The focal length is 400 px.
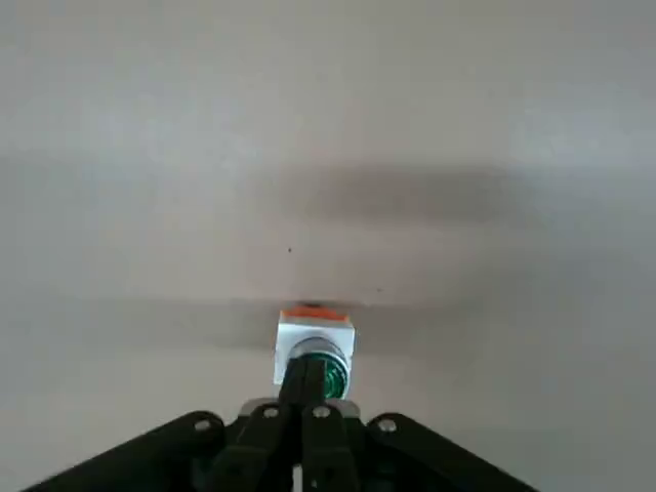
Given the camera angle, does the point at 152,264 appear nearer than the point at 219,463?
No

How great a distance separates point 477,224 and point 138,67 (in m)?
0.199

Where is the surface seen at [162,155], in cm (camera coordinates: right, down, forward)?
(-9.0, -5.2, 21.3)

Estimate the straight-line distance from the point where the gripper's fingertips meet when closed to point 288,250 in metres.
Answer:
0.087

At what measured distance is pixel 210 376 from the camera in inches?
9.48

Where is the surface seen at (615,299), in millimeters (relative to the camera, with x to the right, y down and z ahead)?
(169, 28, 233)

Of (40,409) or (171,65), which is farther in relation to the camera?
(40,409)

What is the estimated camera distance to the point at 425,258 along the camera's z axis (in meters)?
0.226

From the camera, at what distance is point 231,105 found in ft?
0.682

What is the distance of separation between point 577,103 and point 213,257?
21.4 cm

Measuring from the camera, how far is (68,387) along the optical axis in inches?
9.51

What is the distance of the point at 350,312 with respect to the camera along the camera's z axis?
23.3cm

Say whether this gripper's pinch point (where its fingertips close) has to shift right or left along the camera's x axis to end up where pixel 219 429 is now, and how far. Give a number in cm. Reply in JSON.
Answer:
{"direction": "left", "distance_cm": 2.1}

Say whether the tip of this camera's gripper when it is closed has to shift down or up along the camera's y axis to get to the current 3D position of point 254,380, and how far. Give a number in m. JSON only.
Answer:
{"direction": "down", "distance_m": 0.028}

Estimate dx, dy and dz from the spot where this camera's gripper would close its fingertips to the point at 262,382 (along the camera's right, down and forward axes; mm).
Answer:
(-32, 29, 86)

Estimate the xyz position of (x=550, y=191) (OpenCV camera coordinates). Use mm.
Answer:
(123, -34, 219)

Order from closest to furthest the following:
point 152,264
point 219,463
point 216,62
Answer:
point 219,463
point 216,62
point 152,264

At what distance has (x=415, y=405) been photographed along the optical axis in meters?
0.246

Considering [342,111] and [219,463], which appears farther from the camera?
[342,111]

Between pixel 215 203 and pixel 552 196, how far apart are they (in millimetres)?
187

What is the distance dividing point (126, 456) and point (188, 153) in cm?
16.1

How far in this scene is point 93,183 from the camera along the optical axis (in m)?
0.216

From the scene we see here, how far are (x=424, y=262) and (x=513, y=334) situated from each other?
2.80 inches

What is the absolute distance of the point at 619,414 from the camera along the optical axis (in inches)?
9.81

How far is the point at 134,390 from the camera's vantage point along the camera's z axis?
24.2 cm

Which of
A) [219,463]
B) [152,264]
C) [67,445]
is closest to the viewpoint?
[219,463]

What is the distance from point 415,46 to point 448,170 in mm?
66
